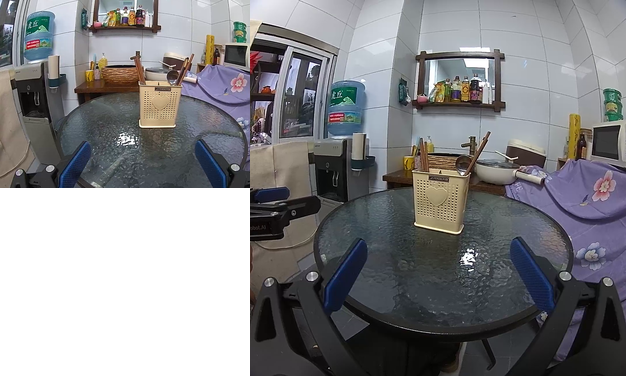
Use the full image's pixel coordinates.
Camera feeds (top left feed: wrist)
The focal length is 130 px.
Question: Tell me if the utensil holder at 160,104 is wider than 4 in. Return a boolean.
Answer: true

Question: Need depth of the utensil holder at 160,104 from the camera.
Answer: around 42.3 cm

